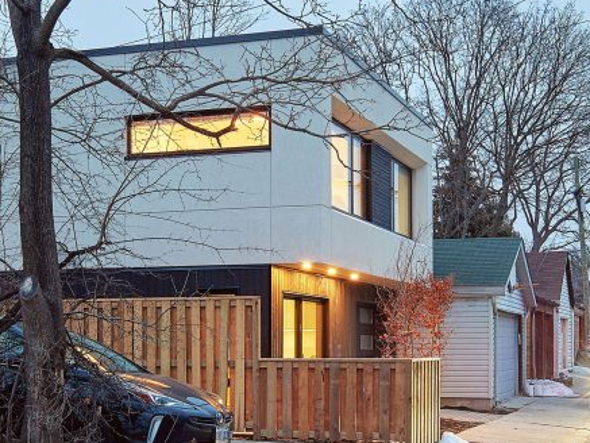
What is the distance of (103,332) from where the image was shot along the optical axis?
1471 cm

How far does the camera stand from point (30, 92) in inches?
326

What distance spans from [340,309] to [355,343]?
1401 millimetres

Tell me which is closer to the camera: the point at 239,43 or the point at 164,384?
the point at 164,384

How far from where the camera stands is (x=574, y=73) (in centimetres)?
4150

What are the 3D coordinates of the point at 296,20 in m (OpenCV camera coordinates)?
(0.01, -1.80, 9.03)

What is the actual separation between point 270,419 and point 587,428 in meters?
7.89

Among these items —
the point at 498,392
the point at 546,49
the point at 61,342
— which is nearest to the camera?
the point at 61,342

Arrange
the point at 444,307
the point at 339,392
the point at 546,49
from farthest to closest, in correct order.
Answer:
1. the point at 546,49
2. the point at 444,307
3. the point at 339,392

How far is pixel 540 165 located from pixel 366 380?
30.3 meters

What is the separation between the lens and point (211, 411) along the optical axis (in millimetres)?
10323

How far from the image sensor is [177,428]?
32.8 ft

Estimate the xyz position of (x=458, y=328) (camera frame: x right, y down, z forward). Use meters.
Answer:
(3.89, 2.56, 23.86)

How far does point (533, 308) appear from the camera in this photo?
3120 centimetres

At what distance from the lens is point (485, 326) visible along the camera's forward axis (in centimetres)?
2360

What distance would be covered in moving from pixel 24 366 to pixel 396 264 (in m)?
12.8

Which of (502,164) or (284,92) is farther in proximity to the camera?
(502,164)

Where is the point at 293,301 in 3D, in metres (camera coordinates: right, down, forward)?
(-0.02, 1.40, 17.58)

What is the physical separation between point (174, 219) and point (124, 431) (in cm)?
667

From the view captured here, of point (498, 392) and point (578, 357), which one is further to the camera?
point (578, 357)

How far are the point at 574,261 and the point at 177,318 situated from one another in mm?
45844

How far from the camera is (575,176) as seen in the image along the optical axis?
34.6m

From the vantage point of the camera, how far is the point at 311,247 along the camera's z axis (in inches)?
607
